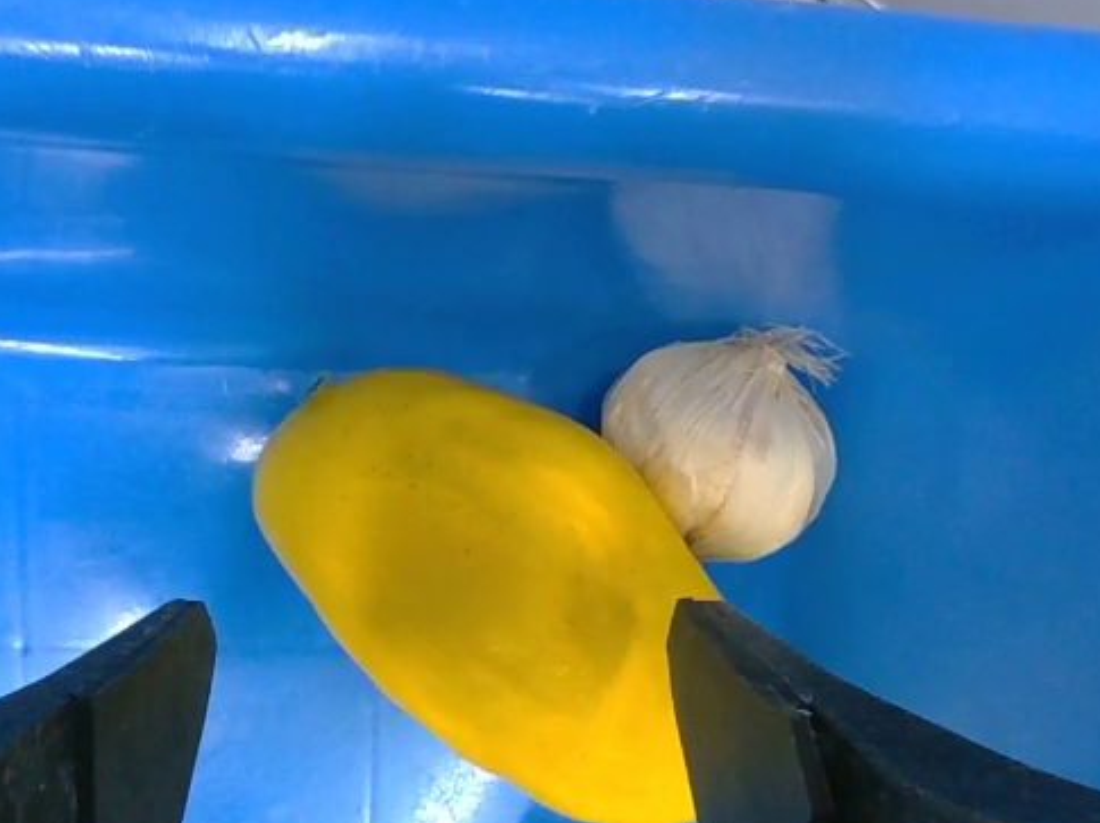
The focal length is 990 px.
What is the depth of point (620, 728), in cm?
16.7
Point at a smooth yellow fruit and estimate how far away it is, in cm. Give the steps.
Location: (470, 533)
Edge pixels: (412, 716), (618, 454)
Apparent span = sqrt((618 - 412)^2 + (716 - 454)^2) = 333 px
True span ≈ 5.9 cm
Depth = focal length * true span / apparent span = 990 * 5.9 / 333 = 17.5 cm
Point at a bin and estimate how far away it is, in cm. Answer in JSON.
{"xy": [37, 314], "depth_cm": 19.4}
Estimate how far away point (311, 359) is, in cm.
20.7
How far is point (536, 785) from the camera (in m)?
0.172
